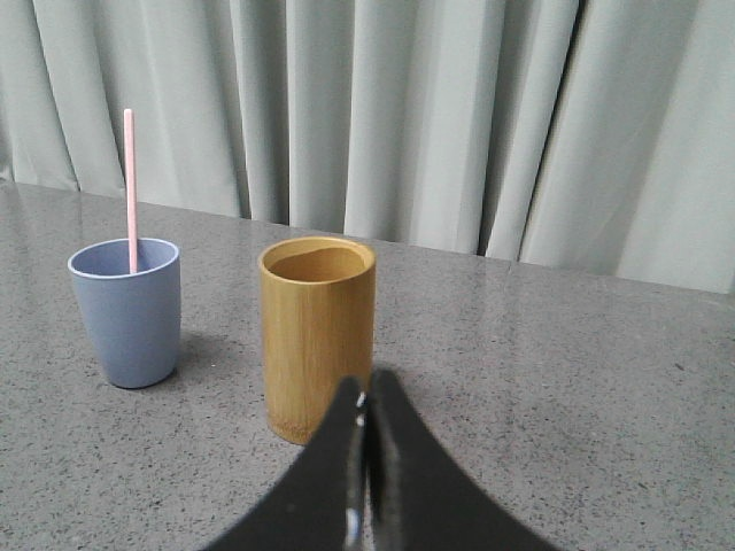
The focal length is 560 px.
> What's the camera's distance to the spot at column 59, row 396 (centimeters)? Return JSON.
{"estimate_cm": 44.3}
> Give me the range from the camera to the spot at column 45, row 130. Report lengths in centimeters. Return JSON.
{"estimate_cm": 88.7}
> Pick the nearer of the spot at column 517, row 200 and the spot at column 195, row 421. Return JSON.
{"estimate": "spot at column 195, row 421"}
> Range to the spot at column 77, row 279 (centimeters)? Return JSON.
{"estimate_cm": 40.9}
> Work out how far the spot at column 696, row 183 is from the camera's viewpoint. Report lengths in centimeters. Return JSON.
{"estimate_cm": 64.4}
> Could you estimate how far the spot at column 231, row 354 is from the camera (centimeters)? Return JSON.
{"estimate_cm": 50.7}
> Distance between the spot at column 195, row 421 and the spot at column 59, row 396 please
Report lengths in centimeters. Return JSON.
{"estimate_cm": 11.5}
